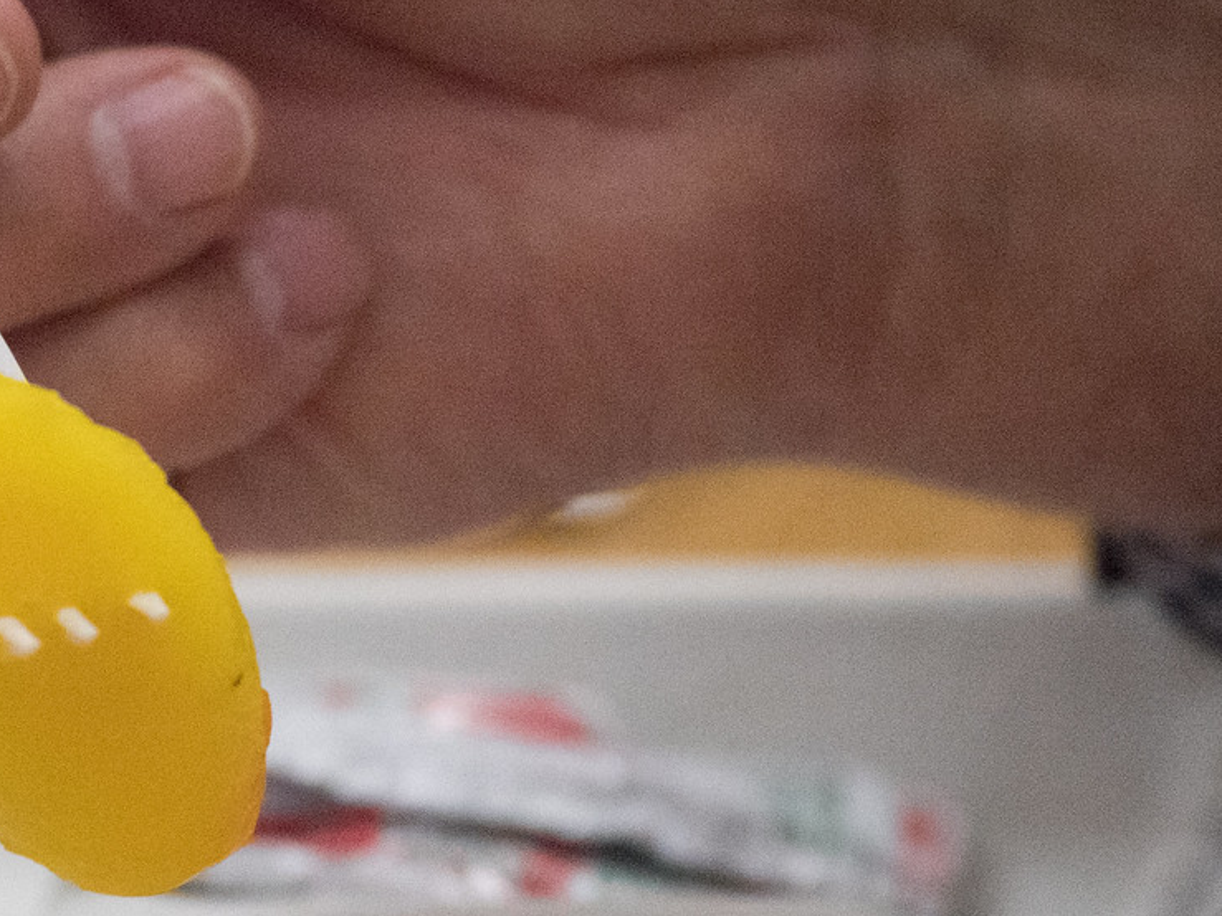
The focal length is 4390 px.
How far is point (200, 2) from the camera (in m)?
0.53
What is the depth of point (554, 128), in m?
0.53
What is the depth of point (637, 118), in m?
0.53
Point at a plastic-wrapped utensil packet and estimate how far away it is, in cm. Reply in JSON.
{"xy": [564, 806], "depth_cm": 51.1}
